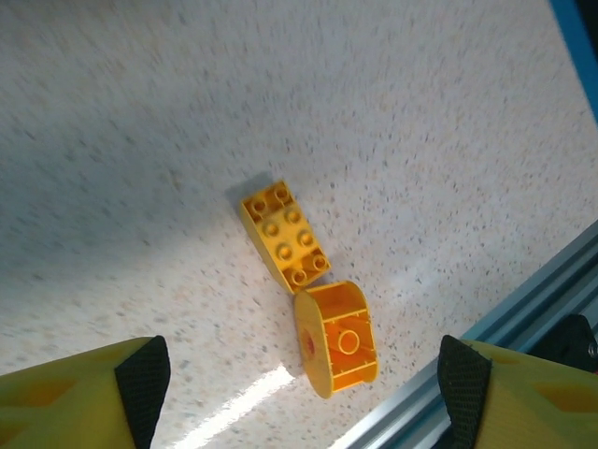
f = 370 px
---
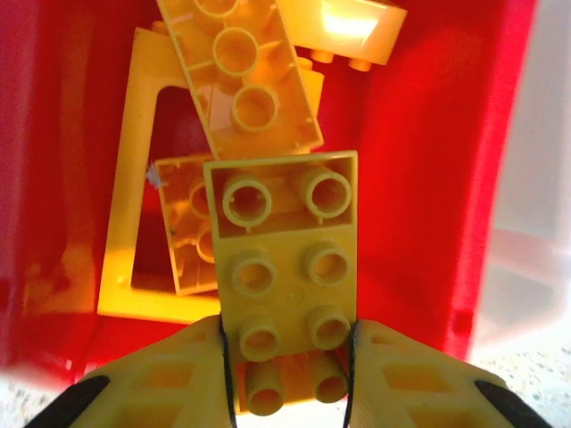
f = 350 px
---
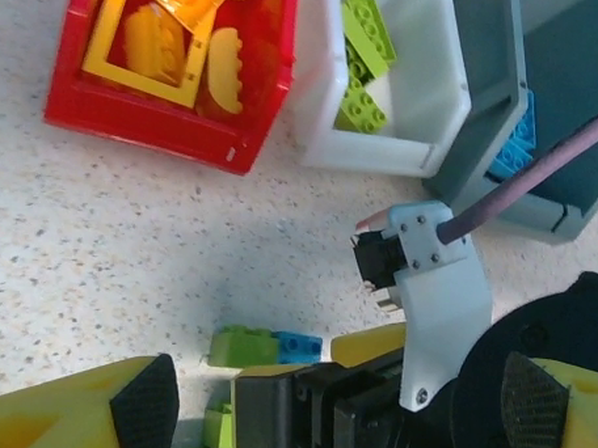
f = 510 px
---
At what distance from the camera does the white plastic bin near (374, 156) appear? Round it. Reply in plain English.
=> The camera is 37 cm from the white plastic bin near (374, 156).
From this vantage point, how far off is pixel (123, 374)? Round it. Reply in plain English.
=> I'd say 8 cm.
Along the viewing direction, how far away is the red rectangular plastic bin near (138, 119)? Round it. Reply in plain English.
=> The red rectangular plastic bin near (138, 119) sits about 29 cm away.
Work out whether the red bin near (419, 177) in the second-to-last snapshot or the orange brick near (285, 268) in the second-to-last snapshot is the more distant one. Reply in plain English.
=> That would be the red bin.
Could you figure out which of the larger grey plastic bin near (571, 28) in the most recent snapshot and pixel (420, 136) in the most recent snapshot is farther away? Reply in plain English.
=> The farther one is the larger grey plastic bin near (571, 28) in the most recent snapshot.
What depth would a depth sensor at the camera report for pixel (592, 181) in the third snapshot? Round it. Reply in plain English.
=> Somewhere near 43 cm.
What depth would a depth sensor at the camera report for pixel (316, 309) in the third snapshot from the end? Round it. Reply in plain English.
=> Depth: 20 cm.
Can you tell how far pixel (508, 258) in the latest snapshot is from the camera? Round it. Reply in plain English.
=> Approximately 47 cm.
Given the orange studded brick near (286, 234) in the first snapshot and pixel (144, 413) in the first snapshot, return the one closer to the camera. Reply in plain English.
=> Pixel (144, 413) in the first snapshot is closer.
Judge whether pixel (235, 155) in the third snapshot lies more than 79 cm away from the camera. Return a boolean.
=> false
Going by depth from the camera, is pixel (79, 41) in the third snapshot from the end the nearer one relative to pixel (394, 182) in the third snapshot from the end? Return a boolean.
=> true
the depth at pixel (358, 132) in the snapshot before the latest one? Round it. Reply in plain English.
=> 16 cm or so.
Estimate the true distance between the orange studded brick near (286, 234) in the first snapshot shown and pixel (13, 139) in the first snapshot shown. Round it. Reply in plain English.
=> I'd say 15 cm.
